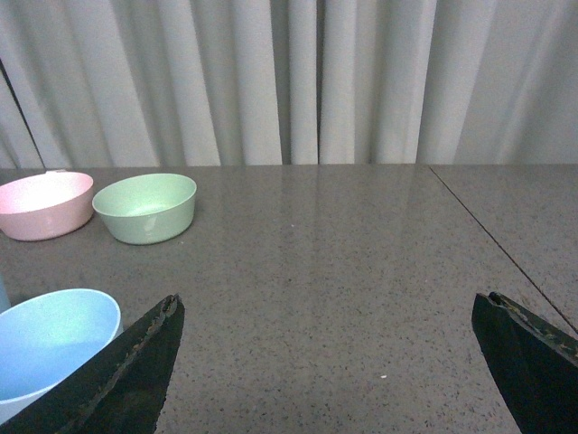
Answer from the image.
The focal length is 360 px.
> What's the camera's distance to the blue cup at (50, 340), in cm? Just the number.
22.4
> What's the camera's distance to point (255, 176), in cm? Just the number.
58.7
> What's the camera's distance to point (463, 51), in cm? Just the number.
54.7
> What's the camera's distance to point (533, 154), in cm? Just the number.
65.4
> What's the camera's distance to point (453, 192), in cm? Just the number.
53.2
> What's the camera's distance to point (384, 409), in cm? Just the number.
23.5
